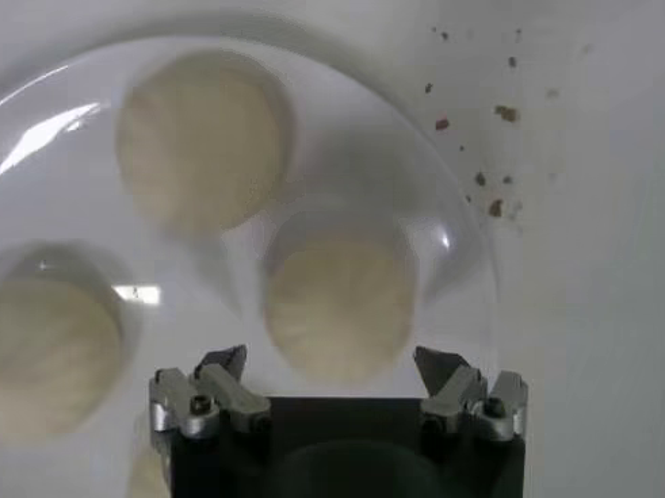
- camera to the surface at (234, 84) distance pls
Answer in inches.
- 8.8 in
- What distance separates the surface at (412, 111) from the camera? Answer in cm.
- 25.0 cm
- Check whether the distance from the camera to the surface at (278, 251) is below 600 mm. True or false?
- True
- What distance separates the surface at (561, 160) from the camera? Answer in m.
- 0.269 m
